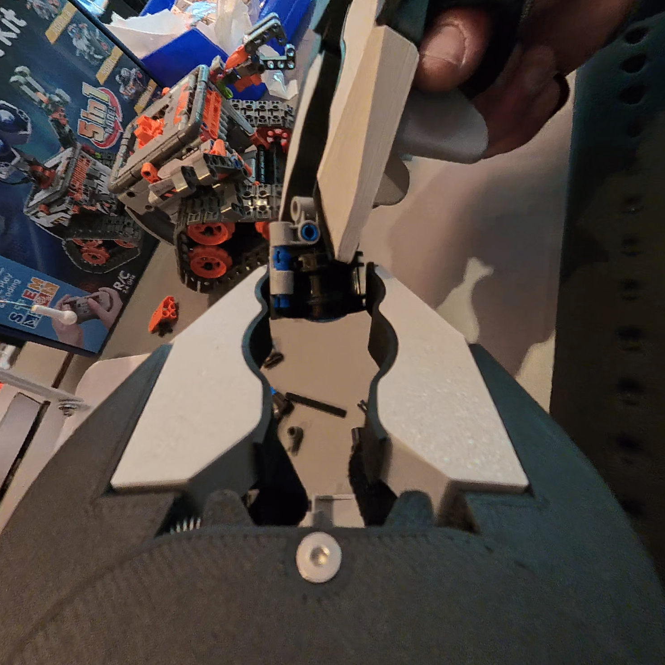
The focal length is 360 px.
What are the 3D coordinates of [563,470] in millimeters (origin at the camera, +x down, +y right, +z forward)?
(24, 41, 67)

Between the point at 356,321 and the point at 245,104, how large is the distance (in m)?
0.24

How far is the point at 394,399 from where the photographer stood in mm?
79

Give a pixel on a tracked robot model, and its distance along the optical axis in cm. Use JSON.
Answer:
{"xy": [199, 173], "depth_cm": 18.8}

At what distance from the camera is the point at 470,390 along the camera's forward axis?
0.08 m

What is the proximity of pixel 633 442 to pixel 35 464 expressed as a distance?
20.11 inches

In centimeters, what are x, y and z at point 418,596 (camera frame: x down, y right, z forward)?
(3.3, 1.1, 4.9)

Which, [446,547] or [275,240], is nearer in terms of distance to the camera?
[446,547]

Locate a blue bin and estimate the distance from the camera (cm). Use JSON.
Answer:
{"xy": [226, 14], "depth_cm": 34.0}

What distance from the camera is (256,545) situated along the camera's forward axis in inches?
2.07

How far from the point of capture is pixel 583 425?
5.93 inches

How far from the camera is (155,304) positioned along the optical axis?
387 millimetres

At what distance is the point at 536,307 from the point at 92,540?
20.2cm

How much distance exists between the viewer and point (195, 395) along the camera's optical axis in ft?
0.26

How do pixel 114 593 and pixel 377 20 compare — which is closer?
pixel 114 593

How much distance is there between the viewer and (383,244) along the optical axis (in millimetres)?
258

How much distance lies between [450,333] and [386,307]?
0.02 metres

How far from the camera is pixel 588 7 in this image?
13.7 cm

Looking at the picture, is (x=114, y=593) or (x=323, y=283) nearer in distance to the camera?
(x=114, y=593)
